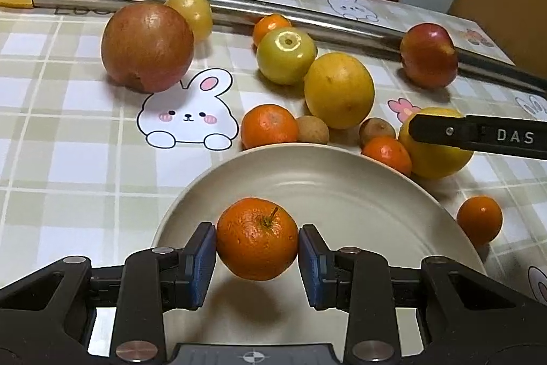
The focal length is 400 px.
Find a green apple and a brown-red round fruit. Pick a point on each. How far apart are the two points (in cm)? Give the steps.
Green apple: at (285, 56), depth ≈ 30.7 cm
Brown-red round fruit: at (146, 48), depth ≈ 24.9 cm
Gap in the image plane ≈ 9.4 cm
Depth gap = 30.7 − 24.9 = 5.8 cm
Total distance = √(gap in the image plane² + depth gap²) = √(9.4² + 5.8²) = 11.0 cm
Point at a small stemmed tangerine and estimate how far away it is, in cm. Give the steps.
Pixel: (254, 237)
Opposite edges: (257, 198), (257, 281)
Span in the image = 281 − 198 = 83 px
Physical span ≈ 3.3 cm
Depth = focal length × physical span / span in the image = 400 × 3.3 / 83 = 15.9 cm
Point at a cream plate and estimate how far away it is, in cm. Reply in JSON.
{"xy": [349, 183], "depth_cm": 25.1}
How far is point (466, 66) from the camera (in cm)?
44.5
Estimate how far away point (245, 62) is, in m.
0.344
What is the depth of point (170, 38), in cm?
25.6
